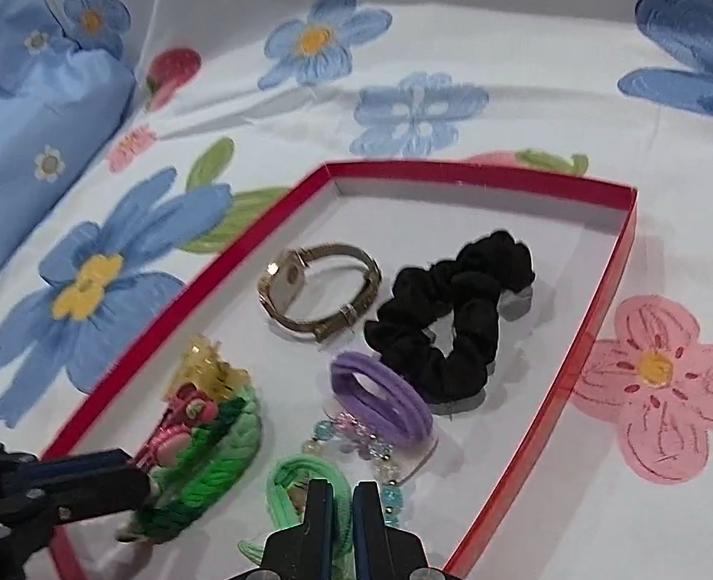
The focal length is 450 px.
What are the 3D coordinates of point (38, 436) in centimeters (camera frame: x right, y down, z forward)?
(-20.9, 8.6, 22.9)

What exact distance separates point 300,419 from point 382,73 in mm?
305

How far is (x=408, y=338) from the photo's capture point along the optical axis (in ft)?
0.58

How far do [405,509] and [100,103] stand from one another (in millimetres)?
648

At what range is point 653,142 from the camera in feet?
0.73

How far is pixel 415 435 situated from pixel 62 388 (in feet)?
0.81

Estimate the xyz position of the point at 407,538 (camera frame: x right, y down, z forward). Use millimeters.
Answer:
(12, 56, 91)

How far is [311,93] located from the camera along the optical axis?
38.3cm

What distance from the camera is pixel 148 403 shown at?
0.23 m

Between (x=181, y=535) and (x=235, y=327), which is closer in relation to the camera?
(x=181, y=535)

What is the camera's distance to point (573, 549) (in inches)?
4.35

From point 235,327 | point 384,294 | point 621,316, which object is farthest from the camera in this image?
point 235,327

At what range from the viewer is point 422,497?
14.1 cm

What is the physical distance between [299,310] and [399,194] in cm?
10.3

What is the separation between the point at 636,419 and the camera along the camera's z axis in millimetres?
133

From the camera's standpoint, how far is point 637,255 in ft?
0.60

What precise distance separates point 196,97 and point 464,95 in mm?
329

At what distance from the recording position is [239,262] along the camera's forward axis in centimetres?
27.9

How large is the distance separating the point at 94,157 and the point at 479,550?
648 mm

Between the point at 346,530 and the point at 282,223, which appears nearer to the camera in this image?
the point at 346,530

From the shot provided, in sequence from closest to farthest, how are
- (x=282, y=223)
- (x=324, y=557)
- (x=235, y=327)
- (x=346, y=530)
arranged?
1. (x=324, y=557)
2. (x=346, y=530)
3. (x=235, y=327)
4. (x=282, y=223)

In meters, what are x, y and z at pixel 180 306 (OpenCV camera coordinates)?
(-0.104, 0.007, 0.253)
